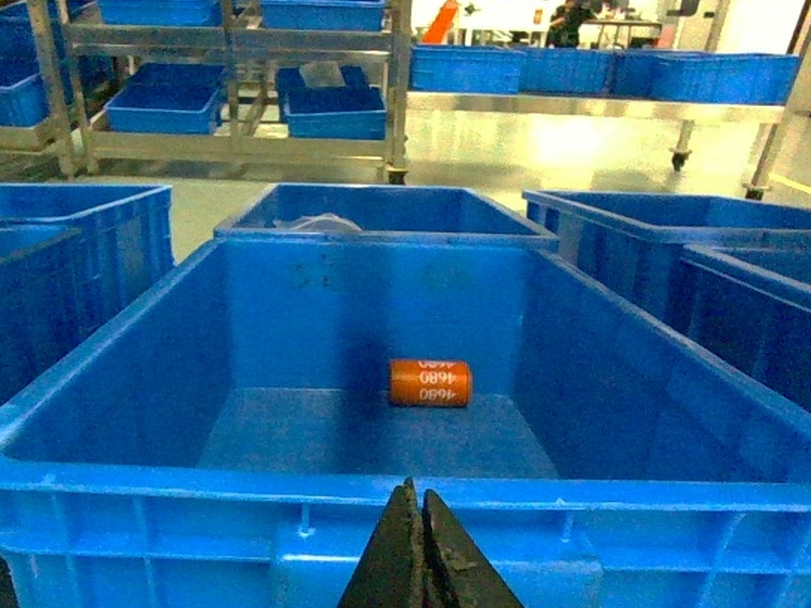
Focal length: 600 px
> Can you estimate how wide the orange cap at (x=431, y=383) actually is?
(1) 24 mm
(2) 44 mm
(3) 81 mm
2
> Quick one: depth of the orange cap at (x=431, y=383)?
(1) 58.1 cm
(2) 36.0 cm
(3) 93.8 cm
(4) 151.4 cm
1
